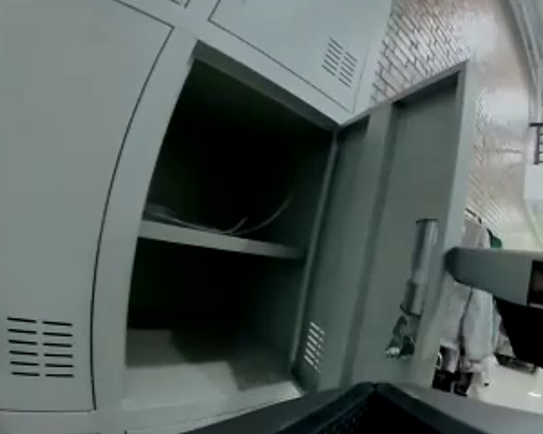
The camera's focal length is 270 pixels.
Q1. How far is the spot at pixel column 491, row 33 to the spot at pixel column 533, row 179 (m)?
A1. about 2.822 meters

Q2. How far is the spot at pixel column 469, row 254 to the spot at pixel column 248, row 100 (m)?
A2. about 0.374 meters

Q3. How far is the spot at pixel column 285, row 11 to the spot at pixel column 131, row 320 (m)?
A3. about 0.602 meters

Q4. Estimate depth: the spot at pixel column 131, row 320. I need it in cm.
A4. about 54.8 centimeters

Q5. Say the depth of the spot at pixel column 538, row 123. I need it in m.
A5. about 3.225 meters

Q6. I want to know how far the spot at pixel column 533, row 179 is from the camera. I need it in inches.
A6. about 125.3 inches

